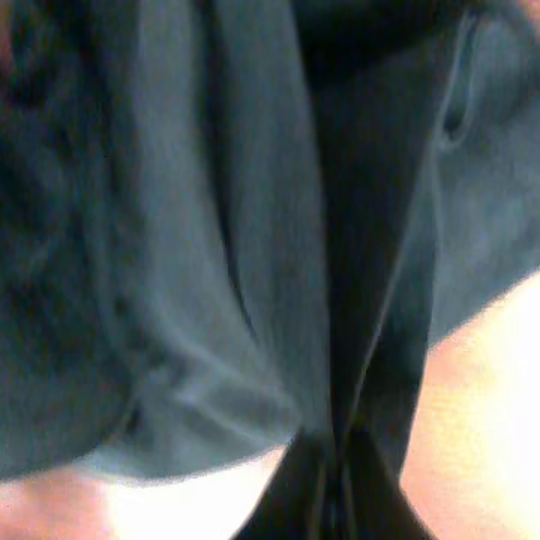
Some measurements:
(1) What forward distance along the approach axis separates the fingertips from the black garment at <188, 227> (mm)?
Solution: I'd say 81 millimeters.
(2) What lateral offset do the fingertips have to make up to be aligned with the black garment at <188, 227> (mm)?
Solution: Maybe 48 millimeters to the left.
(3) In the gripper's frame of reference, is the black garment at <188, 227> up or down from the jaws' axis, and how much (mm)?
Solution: Moving 16 millimeters up aligns it.
